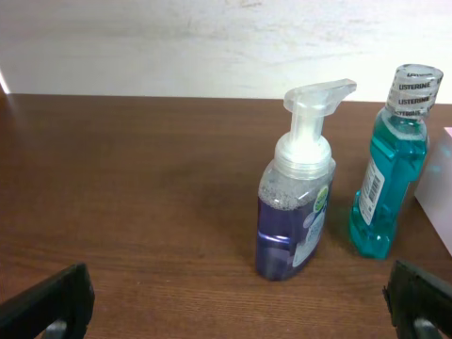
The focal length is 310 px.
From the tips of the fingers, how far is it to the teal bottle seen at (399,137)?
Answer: That's about 0.192 meters.
